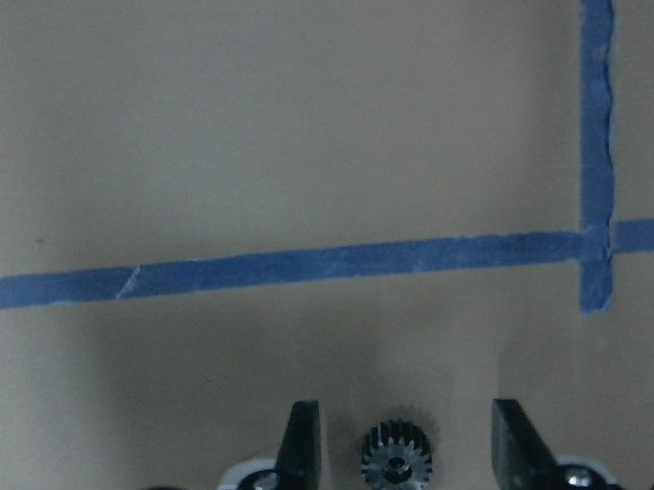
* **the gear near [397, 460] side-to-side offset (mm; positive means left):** +2
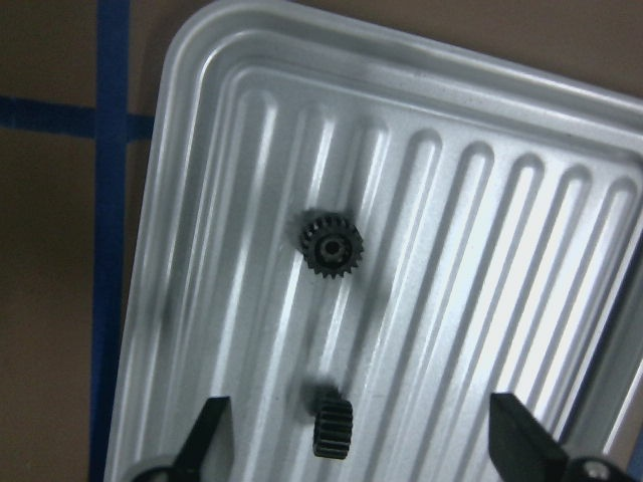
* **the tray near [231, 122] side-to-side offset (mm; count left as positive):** +43
